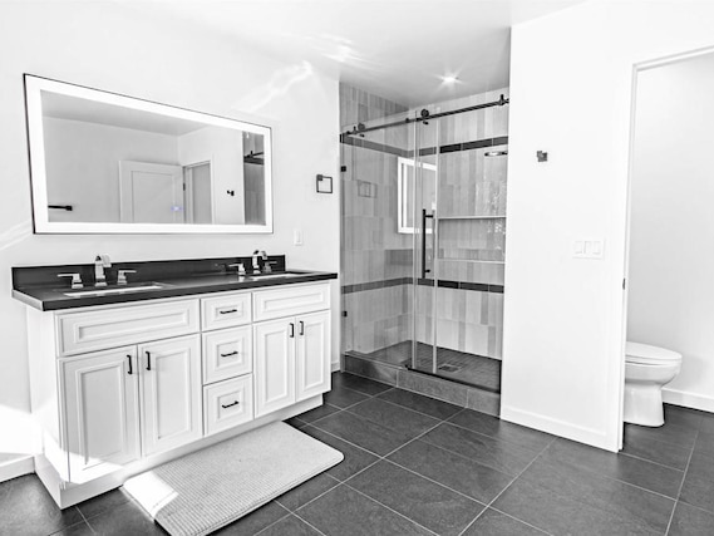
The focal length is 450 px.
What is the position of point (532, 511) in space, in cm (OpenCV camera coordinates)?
(73, 101, 184)

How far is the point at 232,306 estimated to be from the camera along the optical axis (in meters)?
2.40

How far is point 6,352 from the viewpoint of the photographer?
2146 mm

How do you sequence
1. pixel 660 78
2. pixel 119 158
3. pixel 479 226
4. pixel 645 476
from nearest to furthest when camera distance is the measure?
pixel 645 476 < pixel 119 158 < pixel 660 78 < pixel 479 226

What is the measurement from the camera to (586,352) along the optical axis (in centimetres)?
243

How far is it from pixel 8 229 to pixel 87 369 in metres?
0.80

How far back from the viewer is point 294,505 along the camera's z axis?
192cm

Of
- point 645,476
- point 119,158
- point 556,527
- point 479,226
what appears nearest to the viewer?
point 556,527

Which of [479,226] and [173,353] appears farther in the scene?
[479,226]

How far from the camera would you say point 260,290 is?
2.52 metres

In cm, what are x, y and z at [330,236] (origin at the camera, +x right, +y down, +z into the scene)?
(-21, -25, 360)

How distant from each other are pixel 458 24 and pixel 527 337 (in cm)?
188

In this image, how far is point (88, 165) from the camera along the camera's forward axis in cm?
236

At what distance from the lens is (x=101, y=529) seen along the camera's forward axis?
179 cm

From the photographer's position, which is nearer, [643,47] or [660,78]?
[643,47]

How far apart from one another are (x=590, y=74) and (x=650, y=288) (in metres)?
1.59

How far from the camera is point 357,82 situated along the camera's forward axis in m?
3.59

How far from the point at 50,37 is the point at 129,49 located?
1.18 ft

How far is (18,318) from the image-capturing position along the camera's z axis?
217 cm

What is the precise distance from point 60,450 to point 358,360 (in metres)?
2.13

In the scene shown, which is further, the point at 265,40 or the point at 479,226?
the point at 479,226

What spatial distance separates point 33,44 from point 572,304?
9.84 ft

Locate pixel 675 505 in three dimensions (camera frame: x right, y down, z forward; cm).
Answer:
(135, 100, 186)
